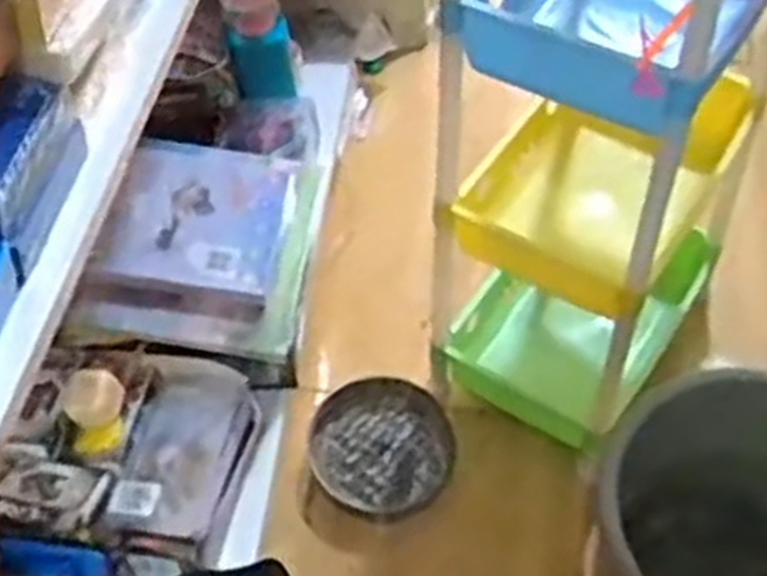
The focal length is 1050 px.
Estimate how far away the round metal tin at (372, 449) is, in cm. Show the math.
Opposite edges: (307, 449), (456, 449)
True span ≈ 15.2 cm
Span in pixels = 456 - 307 = 149 px
Distance from the camera = focal length · true span / span in pixels = 1050 · 15.2 / 149 = 107.1 cm
